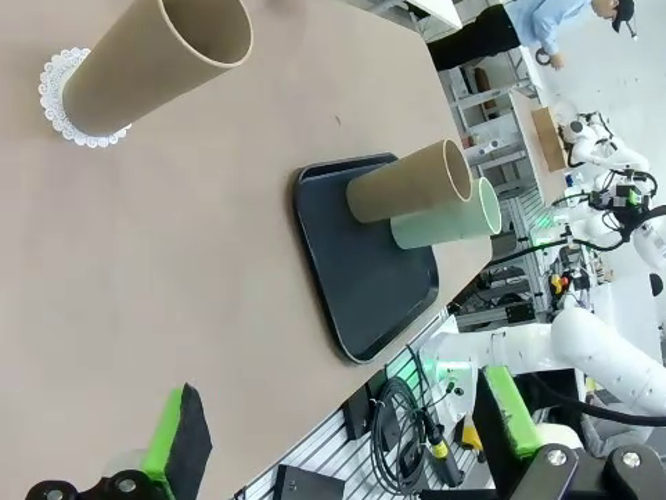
Prompt: How far does the camera sit from the point at x=244, y=183? Reply in plain English.
Response: Along the camera's viewing axis, the point at x=244, y=183 is 0.54 m out.

Prompt: Range to the point at x=589, y=326? Reply in plain English.
Response: The camera is separated from the point at x=589, y=326 by 0.92 m.

Prompt: Find out if the point at x=299, y=292 is farther than 1 m from the camera
Answer yes or no.
Response: No.

Prompt: Guess how far the point at x=621, y=69 is from the lens. Reply in plain English.
Response: The point at x=621, y=69 is at a depth of 4.53 m.

